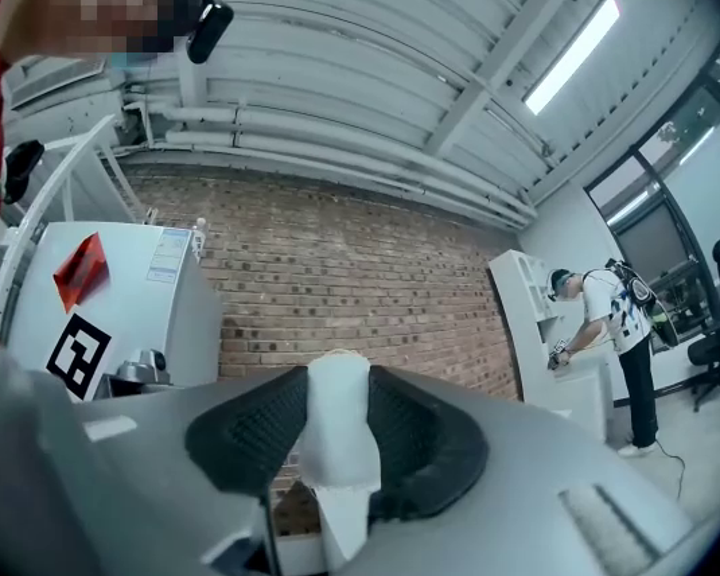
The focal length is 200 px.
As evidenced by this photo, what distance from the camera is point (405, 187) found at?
1.541m

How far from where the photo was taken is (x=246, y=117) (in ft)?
2.640

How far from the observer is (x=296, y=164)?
4.243 feet

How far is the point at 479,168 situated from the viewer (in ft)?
6.131

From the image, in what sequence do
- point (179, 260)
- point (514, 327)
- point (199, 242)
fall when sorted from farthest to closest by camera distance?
point (514, 327) → point (199, 242) → point (179, 260)

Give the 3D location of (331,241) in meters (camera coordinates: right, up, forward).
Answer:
(-0.174, 0.289, 1.227)

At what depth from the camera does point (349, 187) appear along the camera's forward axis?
1.495 meters

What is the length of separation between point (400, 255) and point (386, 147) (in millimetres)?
750

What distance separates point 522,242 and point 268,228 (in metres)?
3.122

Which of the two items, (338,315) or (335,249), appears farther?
(335,249)

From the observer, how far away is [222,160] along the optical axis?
1088 mm

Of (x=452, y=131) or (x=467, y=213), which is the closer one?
(x=452, y=131)

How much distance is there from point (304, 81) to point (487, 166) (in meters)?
2.000

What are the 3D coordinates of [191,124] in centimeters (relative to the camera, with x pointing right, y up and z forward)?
(-102.9, 100.6, 76.6)

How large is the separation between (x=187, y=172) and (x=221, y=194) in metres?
0.365

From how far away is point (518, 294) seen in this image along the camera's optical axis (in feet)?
4.882

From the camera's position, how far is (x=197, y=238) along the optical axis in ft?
1.723

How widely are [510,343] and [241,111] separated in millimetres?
2608

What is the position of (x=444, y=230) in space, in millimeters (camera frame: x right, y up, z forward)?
(794, 517, 1785)

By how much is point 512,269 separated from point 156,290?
6.965 feet

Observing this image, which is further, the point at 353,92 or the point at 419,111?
the point at 419,111

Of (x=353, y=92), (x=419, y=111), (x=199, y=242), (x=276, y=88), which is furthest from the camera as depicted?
(x=419, y=111)

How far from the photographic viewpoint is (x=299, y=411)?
102mm
